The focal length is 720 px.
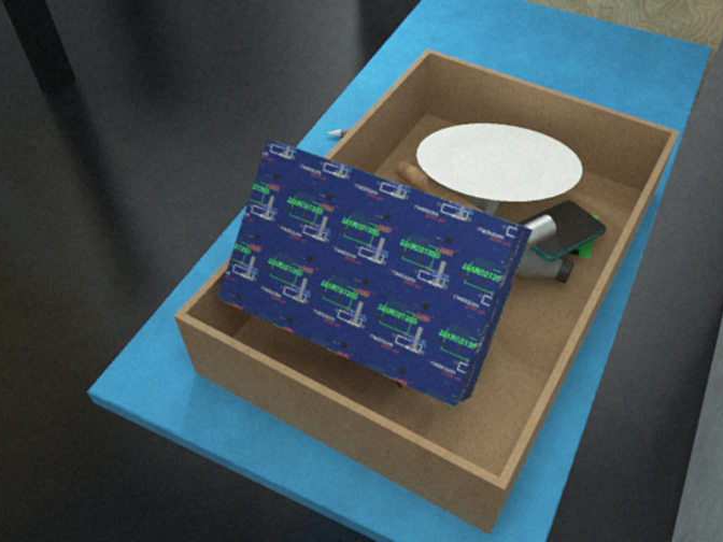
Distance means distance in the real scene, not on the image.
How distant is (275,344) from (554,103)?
54.2 centimetres

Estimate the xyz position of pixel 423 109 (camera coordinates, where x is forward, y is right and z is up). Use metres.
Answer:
(1.191, 0.103, 0.269)

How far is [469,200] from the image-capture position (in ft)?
3.315

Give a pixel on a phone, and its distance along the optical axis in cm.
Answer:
(568, 230), 97.0 cm

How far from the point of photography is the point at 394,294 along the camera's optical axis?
2.387ft

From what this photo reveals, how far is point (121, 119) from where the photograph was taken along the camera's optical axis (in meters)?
2.195

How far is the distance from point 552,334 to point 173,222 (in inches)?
49.75

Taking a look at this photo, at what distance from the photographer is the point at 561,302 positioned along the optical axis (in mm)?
950

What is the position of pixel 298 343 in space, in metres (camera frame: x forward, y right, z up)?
(0.919, -0.080, -0.092)

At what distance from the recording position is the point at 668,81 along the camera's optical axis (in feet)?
4.134

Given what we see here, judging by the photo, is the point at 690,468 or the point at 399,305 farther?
the point at 690,468

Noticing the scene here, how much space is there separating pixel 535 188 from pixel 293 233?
352 mm

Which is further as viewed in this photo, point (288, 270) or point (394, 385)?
point (394, 385)

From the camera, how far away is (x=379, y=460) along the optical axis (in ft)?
2.560

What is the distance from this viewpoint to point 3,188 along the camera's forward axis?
6.606 feet

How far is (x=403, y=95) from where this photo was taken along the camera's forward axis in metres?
1.098

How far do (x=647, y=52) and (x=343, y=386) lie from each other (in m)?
0.894

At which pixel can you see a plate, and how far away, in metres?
(499, 162), 1.012 metres

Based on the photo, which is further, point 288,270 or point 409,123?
point 409,123

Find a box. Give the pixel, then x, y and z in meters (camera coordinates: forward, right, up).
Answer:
(373, 270), at (0.737, 0.013, 0.001)
